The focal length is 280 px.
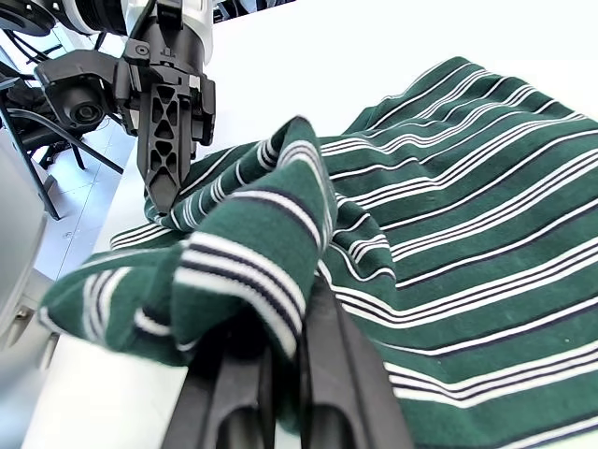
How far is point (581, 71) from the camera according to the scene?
23.3 centimetres

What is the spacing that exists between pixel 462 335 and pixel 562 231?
81mm

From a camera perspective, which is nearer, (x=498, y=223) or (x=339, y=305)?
(x=339, y=305)

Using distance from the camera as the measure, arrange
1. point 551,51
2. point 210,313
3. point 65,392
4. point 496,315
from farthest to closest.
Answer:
point 551,51
point 65,392
point 496,315
point 210,313

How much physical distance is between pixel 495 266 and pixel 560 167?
2.78 inches

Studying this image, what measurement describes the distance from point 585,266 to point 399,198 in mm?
100

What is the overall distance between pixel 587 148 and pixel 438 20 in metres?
0.291

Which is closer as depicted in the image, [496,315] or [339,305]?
[339,305]

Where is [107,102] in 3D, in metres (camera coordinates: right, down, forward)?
(-0.124, -0.093, 0.186)

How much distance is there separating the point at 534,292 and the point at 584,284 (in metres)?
0.023

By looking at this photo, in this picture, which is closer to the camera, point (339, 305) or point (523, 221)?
point (339, 305)

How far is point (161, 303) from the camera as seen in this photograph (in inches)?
2.39

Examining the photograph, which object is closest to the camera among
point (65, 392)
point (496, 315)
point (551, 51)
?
point (496, 315)

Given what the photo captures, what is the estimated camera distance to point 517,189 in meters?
0.171

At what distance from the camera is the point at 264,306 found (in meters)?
0.058

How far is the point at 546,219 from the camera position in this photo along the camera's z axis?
0.518 ft

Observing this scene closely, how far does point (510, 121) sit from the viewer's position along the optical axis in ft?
0.650

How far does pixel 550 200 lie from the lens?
15.9 cm

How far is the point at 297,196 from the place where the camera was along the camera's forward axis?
0.216 ft

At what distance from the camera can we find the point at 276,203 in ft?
0.204

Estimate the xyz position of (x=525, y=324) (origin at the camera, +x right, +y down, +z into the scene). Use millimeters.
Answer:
(113, 40, 140)

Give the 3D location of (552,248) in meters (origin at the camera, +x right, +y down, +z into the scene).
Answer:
(0.137, 0.003, 0.152)

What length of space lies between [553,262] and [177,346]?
0.606 ft
